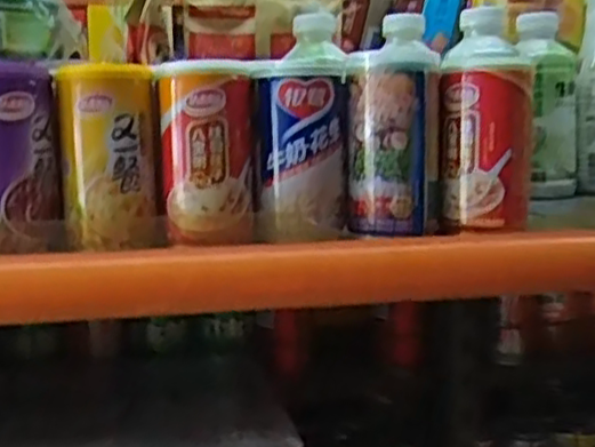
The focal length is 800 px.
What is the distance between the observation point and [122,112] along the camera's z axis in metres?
0.526

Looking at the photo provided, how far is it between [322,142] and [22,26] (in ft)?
0.983

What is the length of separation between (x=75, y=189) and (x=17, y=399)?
378mm

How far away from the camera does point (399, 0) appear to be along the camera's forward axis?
108.6 centimetres

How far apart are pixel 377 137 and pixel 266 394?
0.428 m

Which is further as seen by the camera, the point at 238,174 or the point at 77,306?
the point at 238,174

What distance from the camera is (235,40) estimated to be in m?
0.884

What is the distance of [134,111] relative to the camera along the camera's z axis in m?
0.536

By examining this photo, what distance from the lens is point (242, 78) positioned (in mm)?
544

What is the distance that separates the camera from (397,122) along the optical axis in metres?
0.551

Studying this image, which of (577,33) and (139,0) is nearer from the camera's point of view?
(139,0)

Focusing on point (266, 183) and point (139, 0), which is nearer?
point (266, 183)

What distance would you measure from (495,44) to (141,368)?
48.7cm

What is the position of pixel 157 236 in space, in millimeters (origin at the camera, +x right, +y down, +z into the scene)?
(-94, 8, 527)

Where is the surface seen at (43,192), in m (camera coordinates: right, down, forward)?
(-0.169, -0.021, 0.525)

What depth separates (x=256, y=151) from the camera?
0.556m

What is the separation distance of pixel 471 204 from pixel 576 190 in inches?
13.12

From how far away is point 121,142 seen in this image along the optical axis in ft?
1.735

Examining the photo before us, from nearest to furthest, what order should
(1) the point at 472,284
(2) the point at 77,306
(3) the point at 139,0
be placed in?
(2) the point at 77,306 → (1) the point at 472,284 → (3) the point at 139,0

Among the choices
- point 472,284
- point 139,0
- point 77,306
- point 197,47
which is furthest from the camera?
point 197,47

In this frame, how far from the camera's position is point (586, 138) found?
843 millimetres

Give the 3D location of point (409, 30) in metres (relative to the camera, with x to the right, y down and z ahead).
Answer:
(0.111, -0.192, 0.798)

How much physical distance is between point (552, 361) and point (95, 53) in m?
0.717
